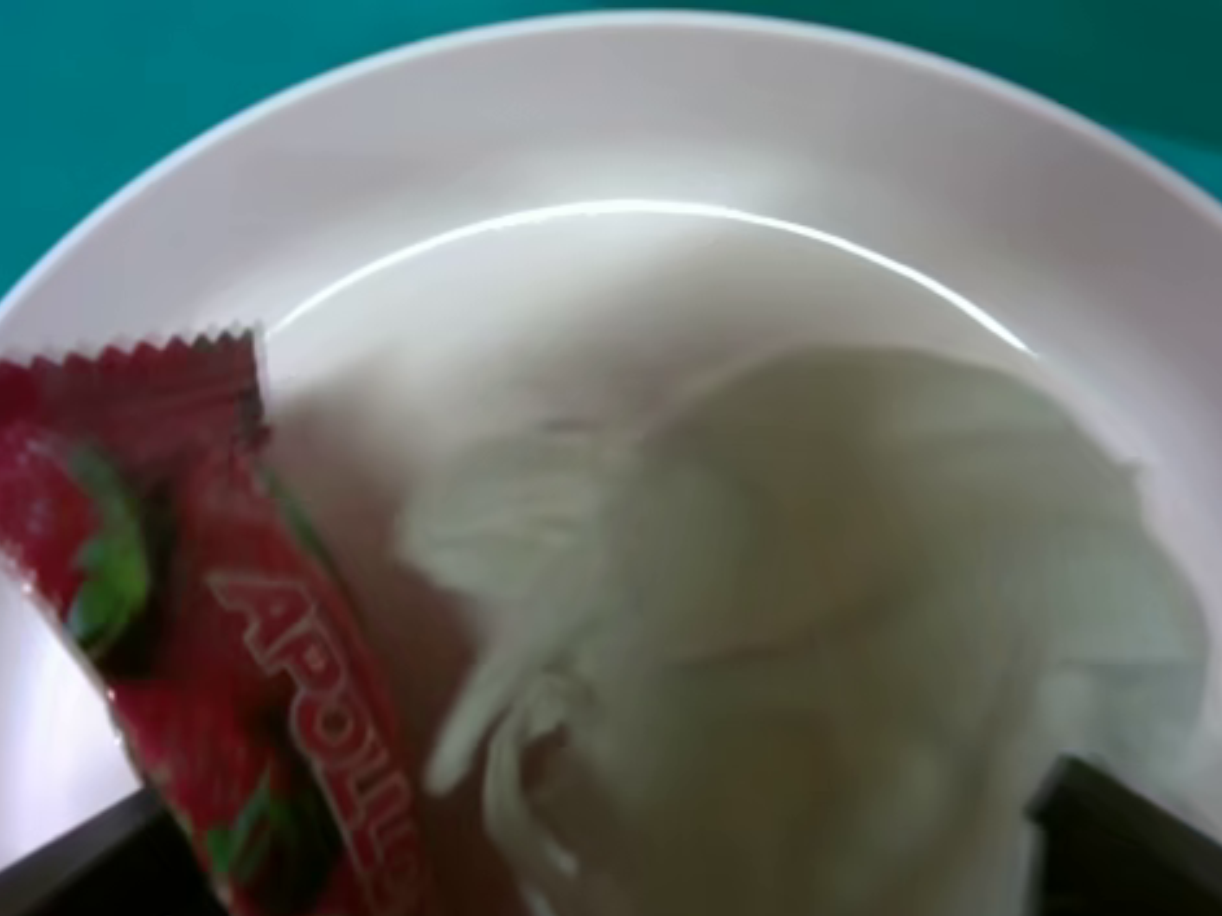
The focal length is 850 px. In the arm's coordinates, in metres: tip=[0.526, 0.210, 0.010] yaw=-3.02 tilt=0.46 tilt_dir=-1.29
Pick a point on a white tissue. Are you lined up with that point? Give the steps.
White tissue: pixel (826, 598)
Where the gripper would land: (636, 764)
Offset right in the picture ≈ 0.022 m
Offset up in the picture ≈ 0.020 m
Picture right, in the arm's axes = (cos(yaw), sin(yaw)) = (cos(-3.02), sin(-3.02)) = (-0.993, -0.121)
Picture up, in the arm's axes = (-sin(yaw), cos(yaw)) = (0.121, -0.993)
Move = offset right · picture right + offset up · picture up = 0.022 · (-0.993, -0.121) + 0.020 · (0.121, -0.993) = (-0.019, -0.023) m
Goal = tip + move = (0.526, 0.210) + (-0.019, -0.023) = (0.507, 0.187) m
Length of the move = √((-0.019)² + (-0.023)²) = 0.030 m
Lined up (within 0.02 m)? 0.030 ≥ 0.02, so no
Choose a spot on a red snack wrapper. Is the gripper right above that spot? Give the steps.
Red snack wrapper: pixel (180, 598)
Where the gripper would land: (636, 764)
Offset right in the picture ≈ -0.037 m
Offset up in the picture ≈ 0.023 m
Picture right, in the arm's axes = (cos(yaw), sin(yaw)) = (cos(-3.02), sin(-3.02)) = (-0.993, -0.121)
Picture up, in the arm's axes = (-sin(yaw), cos(yaw)) = (0.121, -0.993)
Move = offset right · picture right + offset up · picture up = -0.037 · (-0.993, -0.121) + 0.023 · (0.121, -0.993) = (0.040, -0.018) m
Goal = tip + move = (0.526, 0.210) + (0.040, -0.018) = (0.566, 0.192) m
Length of the move = √(0.040² + (-0.018)²) = 0.044 m
Lined up (within 0.02 m)? 0.044 ≥ 0.02, so no
